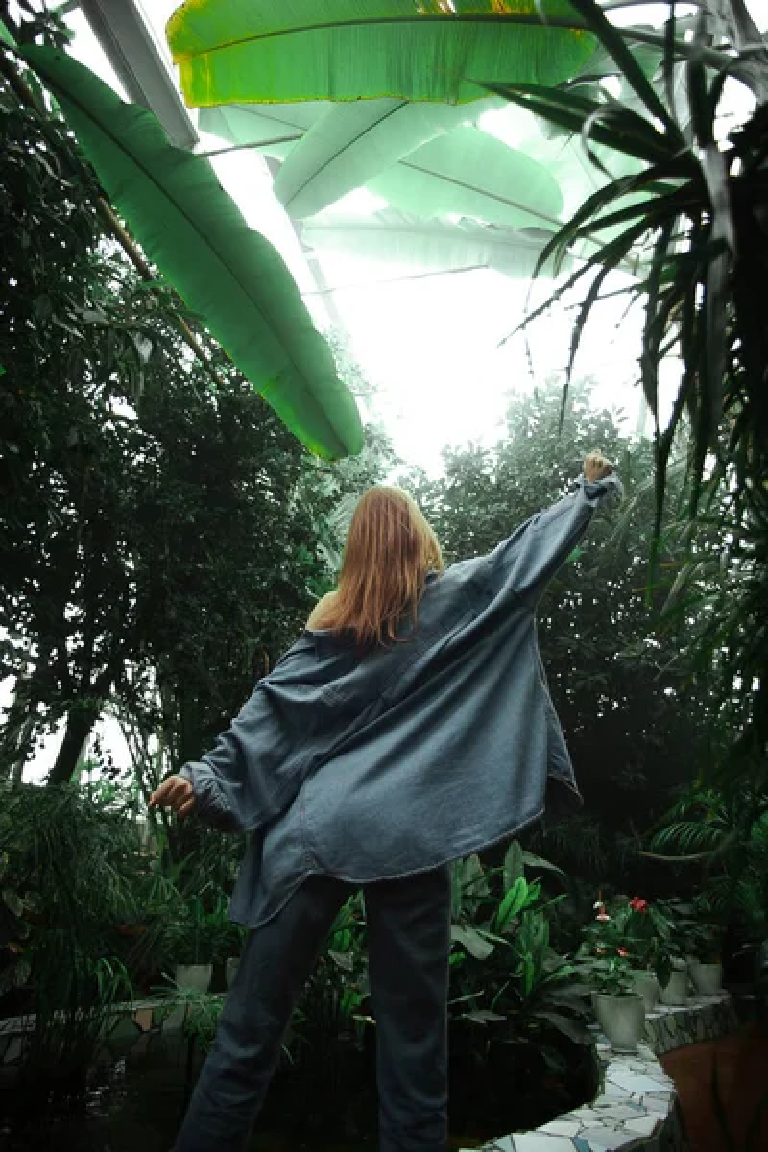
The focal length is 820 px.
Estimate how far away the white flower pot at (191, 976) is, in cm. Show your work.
Edges: (174, 978), (212, 978)
True span ≈ 13.1 cm
Span in the image = 212 - 174 = 38 px
Depth = focal length × true span / span in the image = 820 × 13.1 / 38 = 282.7 cm
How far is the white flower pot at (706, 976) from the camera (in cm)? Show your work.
Edges: (706, 962), (706, 997)
True span ≈ 15.3 cm
Span in the image = 997 - 962 = 35 px
Depth = focal length × true span / span in the image = 820 × 15.3 / 35 = 358.5 cm
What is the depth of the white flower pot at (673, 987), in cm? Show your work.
Edges: (675, 969), (675, 1006)
True span ≈ 15.0 cm
Span in the image = 1006 - 969 = 37 px
Depth = focal length × true span / span in the image = 820 × 15.0 / 37 = 332.4 cm
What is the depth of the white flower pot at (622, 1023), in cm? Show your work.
Edges: (618, 995), (618, 1053)
True span ≈ 17.3 cm
Span in the image = 1053 - 995 = 58 px
Depth = focal length × true span / span in the image = 820 × 17.3 / 58 = 244.6 cm
